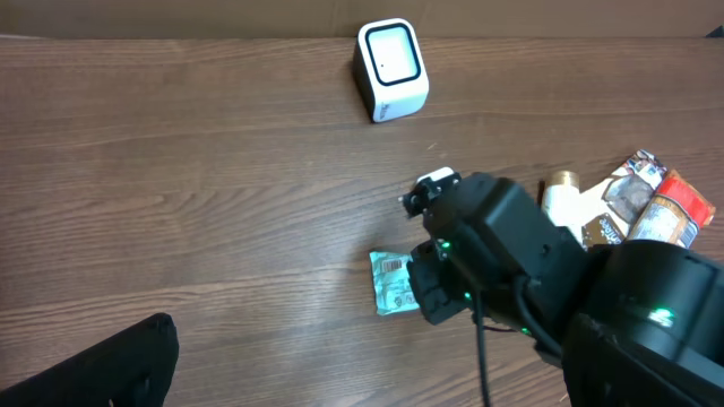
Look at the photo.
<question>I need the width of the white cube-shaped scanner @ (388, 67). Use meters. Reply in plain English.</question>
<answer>0.101 m or so.</answer>
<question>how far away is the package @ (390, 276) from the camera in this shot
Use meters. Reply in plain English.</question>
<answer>The depth is 0.482 m.</answer>
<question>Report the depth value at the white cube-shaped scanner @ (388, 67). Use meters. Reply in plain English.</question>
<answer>The camera is 0.526 m from the white cube-shaped scanner @ (388, 67).</answer>
